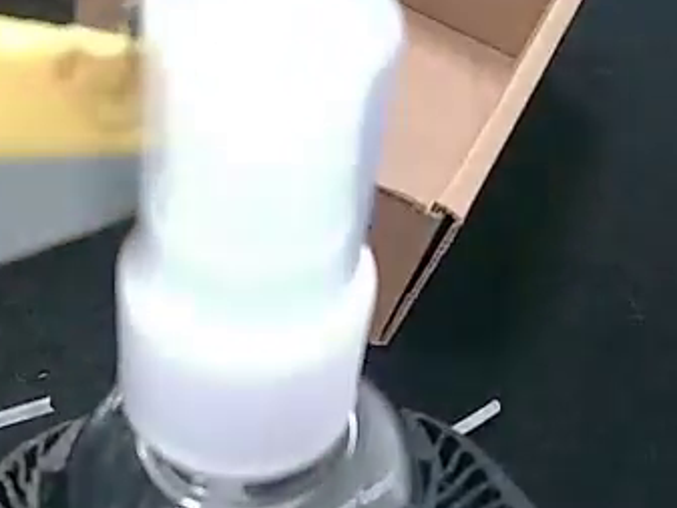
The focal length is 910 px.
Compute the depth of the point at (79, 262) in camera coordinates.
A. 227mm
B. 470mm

A

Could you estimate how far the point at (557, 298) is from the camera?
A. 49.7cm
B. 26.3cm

B

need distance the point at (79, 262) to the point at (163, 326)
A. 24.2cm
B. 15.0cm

B

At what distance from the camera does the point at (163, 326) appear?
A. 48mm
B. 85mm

B

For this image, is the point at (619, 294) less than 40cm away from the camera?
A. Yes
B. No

A

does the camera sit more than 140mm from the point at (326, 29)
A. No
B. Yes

A

